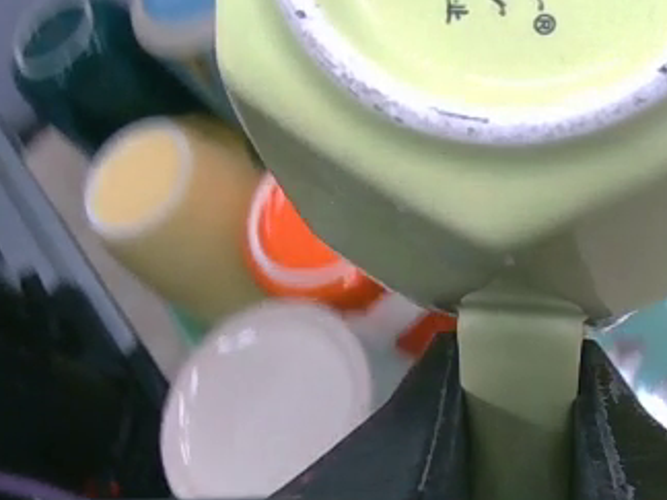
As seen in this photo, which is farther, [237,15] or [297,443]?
[297,443]

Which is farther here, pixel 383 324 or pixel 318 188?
pixel 383 324

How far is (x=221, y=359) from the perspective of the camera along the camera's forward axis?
30.6 centimetres

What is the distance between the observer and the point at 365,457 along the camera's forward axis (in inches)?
3.67

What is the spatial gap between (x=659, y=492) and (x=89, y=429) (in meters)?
0.413

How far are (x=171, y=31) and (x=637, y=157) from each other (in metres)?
0.384

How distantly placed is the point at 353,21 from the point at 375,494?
1.70 inches

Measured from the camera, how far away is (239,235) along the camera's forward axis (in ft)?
1.387

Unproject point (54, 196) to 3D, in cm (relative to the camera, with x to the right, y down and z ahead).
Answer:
(-17.1, -3.4, 61.6)

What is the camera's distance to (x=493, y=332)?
4.22 inches

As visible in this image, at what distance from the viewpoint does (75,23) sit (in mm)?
476

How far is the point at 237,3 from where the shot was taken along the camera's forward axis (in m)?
0.088

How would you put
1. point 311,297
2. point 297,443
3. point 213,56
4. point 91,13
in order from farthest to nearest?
point 91,13 → point 213,56 → point 311,297 → point 297,443

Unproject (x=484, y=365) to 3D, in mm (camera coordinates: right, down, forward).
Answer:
(19, 14, 109)

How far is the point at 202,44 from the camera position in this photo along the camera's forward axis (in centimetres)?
43.0

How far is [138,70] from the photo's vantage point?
0.479m

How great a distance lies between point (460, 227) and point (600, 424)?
3.2 cm

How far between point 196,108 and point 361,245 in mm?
397

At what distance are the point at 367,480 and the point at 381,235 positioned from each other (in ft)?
0.085

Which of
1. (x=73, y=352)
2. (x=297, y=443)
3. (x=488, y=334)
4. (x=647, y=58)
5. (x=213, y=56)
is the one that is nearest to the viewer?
(x=647, y=58)

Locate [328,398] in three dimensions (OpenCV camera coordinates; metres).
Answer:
(-0.001, 0.045, 0.282)

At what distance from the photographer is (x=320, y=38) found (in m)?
0.081
